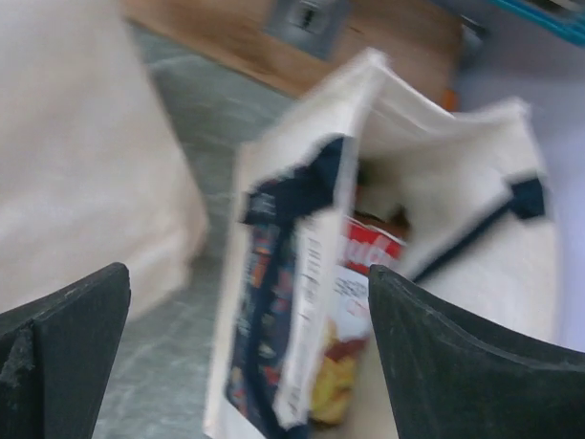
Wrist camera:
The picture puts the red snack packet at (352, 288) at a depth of 15.6 inches.
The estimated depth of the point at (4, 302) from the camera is 9.3 inches.
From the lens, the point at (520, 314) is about 13.7 inches away.
